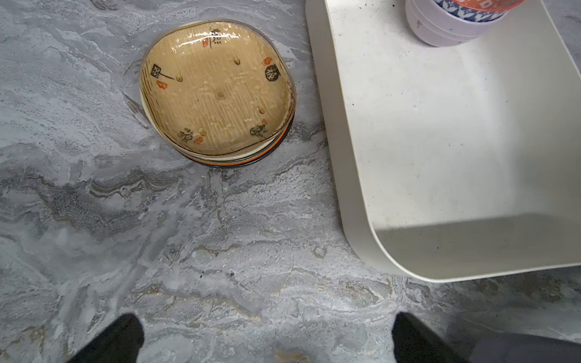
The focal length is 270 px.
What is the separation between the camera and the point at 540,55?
0.320 meters

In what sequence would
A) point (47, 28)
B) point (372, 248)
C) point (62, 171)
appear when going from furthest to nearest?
point (47, 28) → point (62, 171) → point (372, 248)

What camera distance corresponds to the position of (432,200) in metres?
0.308

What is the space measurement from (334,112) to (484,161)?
203 mm

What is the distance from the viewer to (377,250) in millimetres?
211

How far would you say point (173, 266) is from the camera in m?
0.244

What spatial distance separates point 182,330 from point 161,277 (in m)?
0.048

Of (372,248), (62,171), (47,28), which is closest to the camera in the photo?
(372,248)

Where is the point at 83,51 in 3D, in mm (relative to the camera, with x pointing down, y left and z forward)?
(-142, 242, 291)

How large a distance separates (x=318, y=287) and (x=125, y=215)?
0.655 ft

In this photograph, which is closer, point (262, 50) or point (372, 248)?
point (372, 248)

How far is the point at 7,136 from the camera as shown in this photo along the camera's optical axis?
0.817ft

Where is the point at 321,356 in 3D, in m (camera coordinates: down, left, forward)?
(0.148, -0.027, 0.246)

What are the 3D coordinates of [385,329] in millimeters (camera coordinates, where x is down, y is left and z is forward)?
(132, -90, 263)

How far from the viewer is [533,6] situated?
0.324 metres

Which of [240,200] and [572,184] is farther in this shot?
[572,184]

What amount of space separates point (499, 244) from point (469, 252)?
0.125 ft

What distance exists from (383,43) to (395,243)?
244 millimetres

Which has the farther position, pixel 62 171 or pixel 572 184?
pixel 572 184

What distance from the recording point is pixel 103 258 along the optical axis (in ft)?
0.769

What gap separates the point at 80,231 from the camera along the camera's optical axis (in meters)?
0.237

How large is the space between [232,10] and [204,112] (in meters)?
0.162

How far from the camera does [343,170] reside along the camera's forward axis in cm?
25.2
